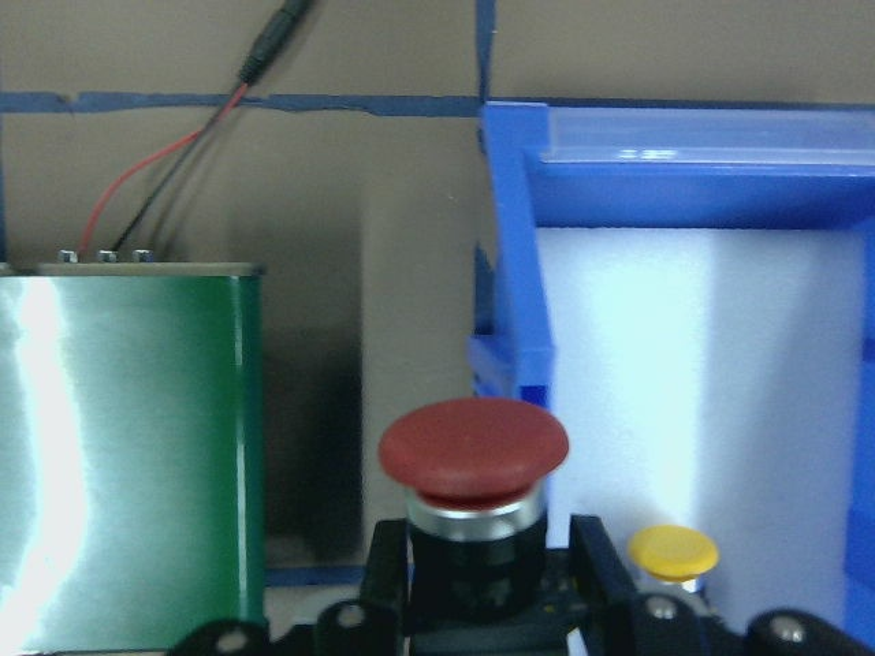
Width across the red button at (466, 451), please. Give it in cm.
4.0 cm.
